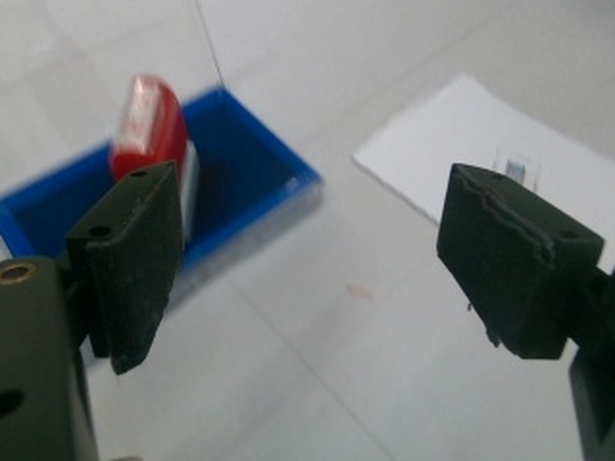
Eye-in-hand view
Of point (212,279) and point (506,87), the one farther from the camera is point (506,87).
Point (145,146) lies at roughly 14.9 centimeters from the camera.
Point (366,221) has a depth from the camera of 21.2 centimeters.
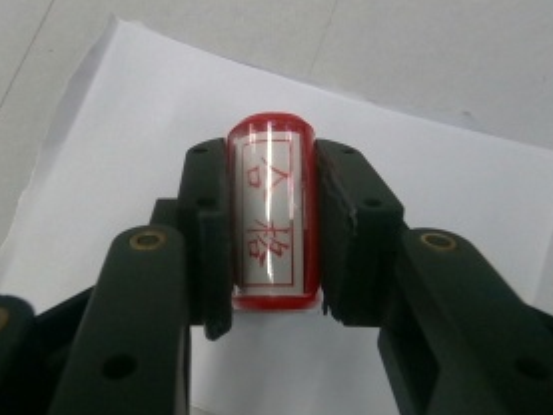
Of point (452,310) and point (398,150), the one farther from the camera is point (398,150).
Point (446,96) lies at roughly 15.0 centimeters from the camera.
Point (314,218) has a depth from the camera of 10.7 centimeters.
